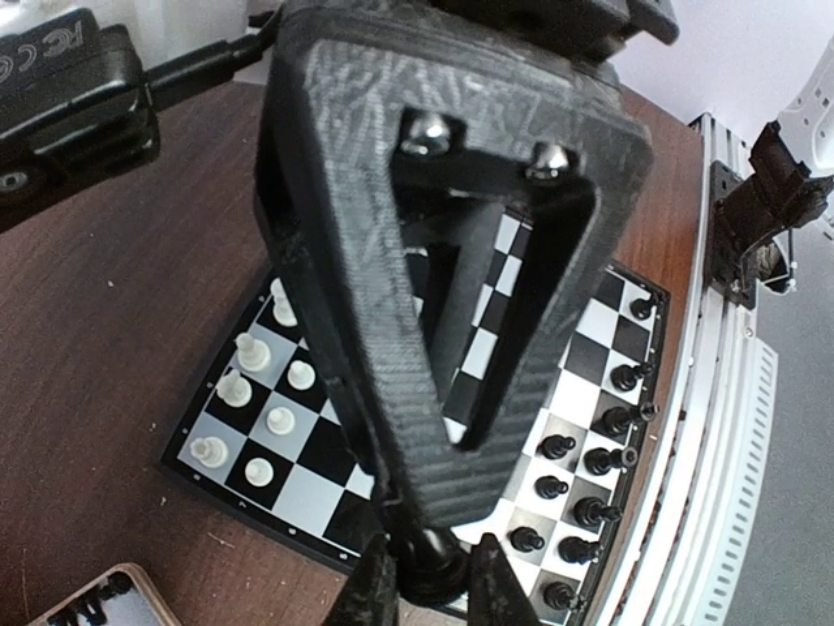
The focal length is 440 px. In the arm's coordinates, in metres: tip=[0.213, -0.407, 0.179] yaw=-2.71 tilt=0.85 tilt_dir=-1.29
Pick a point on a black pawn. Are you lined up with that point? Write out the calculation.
Black pawn: at (601, 459)
Where the gripper would land if lowered vertically: (433, 553)
Gap right in the image ≈ 0.133 m
Gap up in the image ≈ 0.037 m
Image right, in the arm's axes = (cos(yaw), sin(yaw)) = (cos(-2.71), sin(-2.71)) = (-0.908, -0.418)
Image up, in the arm's axes = (-sin(yaw), cos(yaw)) = (0.418, -0.908)
Move = gap right × image right + gap up × image up = 0.133 × (-0.908, -0.418) + 0.037 × (0.418, -0.908) = (-0.105, -0.089) m
New position = tip + move = (0.213, -0.407) + (-0.105, -0.089) = (0.108, -0.496) m
Length of the move = √((-0.105)² + (-0.089)²) = 0.138 m
Lined up (within 0.02 m)? 0.138 ≥ 0.02, so no
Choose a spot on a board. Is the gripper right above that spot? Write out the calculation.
Board: at (314, 507)
Where the gripper would land if lowered vertically: (433, 553)
Gap right in the image ≈ -0.041 m
Gap up in the image ≈ 0.008 m
Image right, in the arm's axes = (cos(yaw), sin(yaw)) = (cos(-2.71), sin(-2.71)) = (-0.908, -0.418)
Image up, in the arm's axes = (-sin(yaw), cos(yaw)) = (0.418, -0.908)
Move = gap right × image right + gap up × image up = -0.041 × (-0.908, -0.418) + 0.008 × (0.418, -0.908) = (0.041, 0.010) m
New position = tip + move = (0.213, -0.407) + (0.041, 0.010) = (0.254, -0.397) m
Length of the move = √(0.041² + 0.010²) = 0.042 m
Lined up (within 0.02 m)? 0.042 ≥ 0.02, so no
